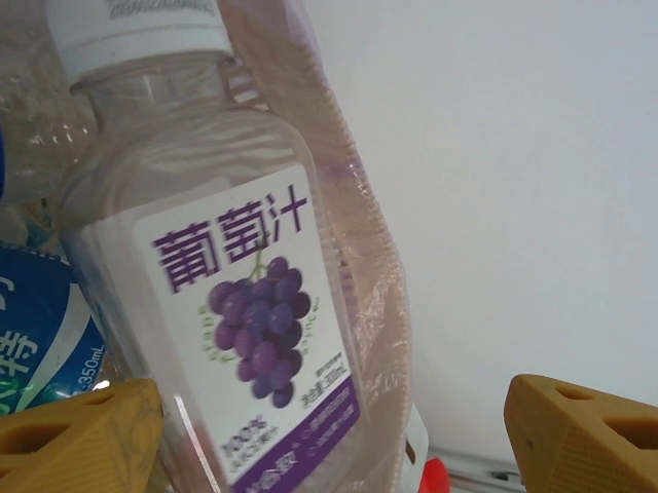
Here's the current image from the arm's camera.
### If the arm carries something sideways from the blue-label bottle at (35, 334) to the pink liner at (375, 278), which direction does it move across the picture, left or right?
Right

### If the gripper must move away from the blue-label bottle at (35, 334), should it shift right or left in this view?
Right

